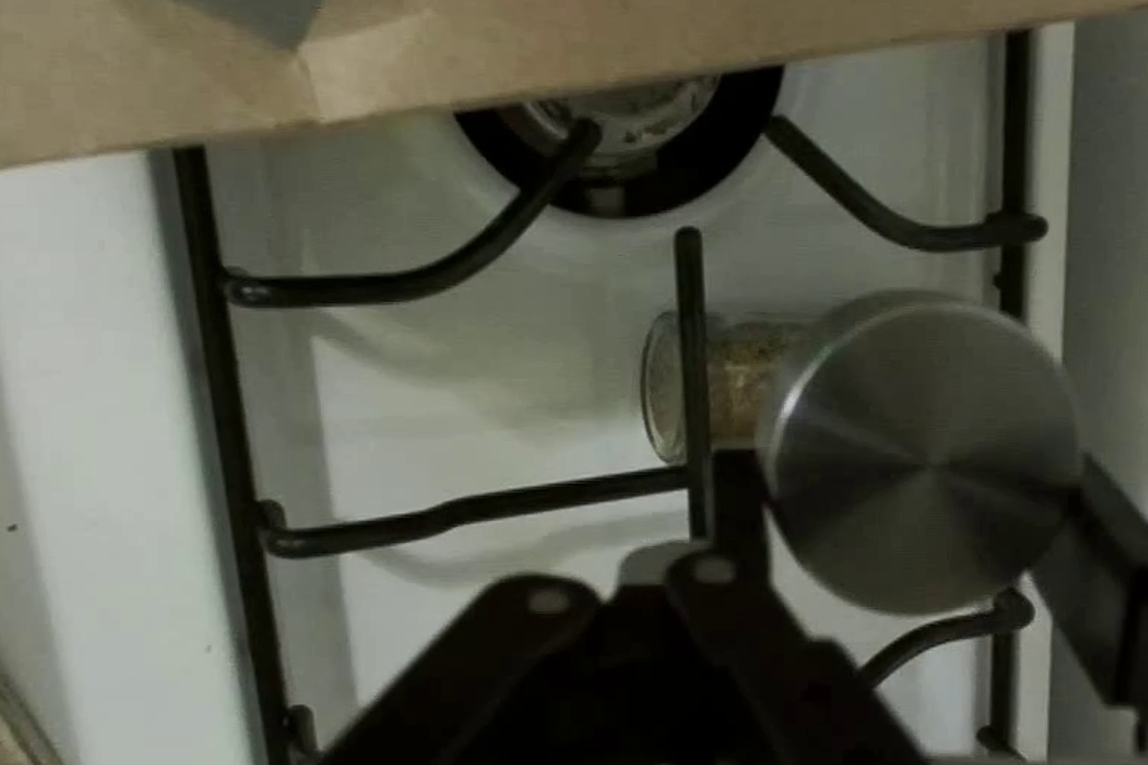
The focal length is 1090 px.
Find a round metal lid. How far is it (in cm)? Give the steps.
Position in the image: (916, 432)
Edge pixels: (882, 295), (960, 605)
Size in pixels = sqrt((960 - 882)^2 + (605 - 295)^2) = 320 px
True size ≈ 4.6 cm
Distance = focal length * true size / size in pixels = 1090 * 4.6 / 320 = 15.7 cm
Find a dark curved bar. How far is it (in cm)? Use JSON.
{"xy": [258, 292], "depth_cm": 23.6}
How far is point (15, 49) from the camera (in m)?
0.15
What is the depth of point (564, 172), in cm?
25.1
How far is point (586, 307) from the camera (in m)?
0.31
